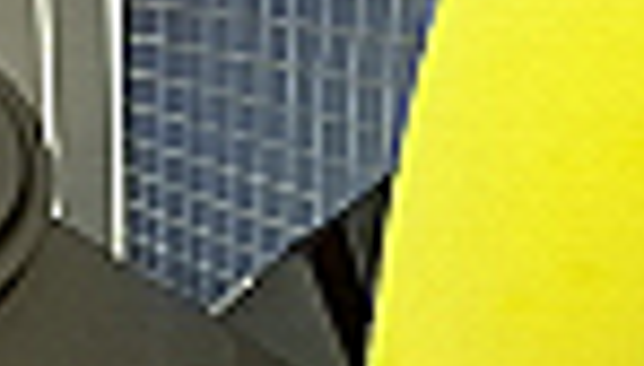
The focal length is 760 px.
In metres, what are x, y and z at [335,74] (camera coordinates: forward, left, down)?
(0.936, -0.019, -0.132)

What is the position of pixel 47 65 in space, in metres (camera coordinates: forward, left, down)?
(1.189, 0.391, -0.171)

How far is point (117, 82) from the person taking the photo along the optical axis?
126.8 centimetres

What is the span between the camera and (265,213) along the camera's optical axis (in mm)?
1074

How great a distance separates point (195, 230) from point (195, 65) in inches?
9.84

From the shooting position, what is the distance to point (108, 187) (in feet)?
4.23

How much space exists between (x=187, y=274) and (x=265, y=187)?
252 millimetres

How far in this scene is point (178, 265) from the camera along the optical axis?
1243 millimetres

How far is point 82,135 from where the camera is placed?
4.083ft

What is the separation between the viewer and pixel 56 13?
118.5 cm

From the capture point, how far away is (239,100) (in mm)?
1069

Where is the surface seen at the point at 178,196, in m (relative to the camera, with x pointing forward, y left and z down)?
(1.210, 0.212, 0.020)

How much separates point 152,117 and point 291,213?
31.8cm

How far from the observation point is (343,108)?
0.94 m

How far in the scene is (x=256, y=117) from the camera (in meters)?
1.05
